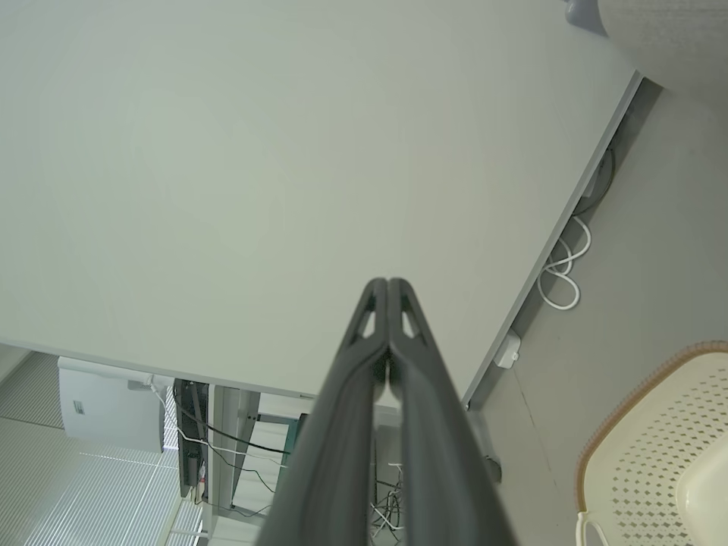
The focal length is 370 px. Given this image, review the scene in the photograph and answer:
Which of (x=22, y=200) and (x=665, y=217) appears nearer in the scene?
(x=665, y=217)

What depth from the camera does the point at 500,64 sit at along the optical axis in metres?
0.591

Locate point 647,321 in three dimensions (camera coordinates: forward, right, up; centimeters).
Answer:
(56.2, 46.2, -7.9)

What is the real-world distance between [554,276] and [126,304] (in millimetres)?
971

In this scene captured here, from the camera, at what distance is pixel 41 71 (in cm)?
60.7

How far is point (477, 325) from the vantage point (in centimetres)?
87.1

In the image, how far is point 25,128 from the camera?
0.653 m

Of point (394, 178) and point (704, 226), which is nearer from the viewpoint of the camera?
point (704, 226)

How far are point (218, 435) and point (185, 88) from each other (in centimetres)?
99.6

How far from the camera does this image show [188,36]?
1.907ft

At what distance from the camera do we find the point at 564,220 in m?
0.729

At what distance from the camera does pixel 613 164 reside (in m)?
0.708

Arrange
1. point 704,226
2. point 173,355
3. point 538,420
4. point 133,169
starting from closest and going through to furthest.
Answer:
point 704,226
point 133,169
point 538,420
point 173,355

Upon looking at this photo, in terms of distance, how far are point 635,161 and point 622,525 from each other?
0.606 metres

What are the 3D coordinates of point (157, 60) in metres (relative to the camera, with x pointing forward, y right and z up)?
(0.599, -0.330, 0.340)

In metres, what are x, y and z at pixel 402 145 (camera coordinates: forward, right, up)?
(0.663, 0.069, 0.230)

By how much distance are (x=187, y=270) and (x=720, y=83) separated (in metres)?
0.856

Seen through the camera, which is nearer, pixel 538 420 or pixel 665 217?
pixel 665 217

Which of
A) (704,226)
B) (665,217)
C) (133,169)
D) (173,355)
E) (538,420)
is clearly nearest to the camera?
(704,226)

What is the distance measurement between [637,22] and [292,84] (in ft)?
1.620

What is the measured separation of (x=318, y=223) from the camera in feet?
2.437

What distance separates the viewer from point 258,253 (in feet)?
2.556

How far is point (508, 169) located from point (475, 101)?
0.462 ft
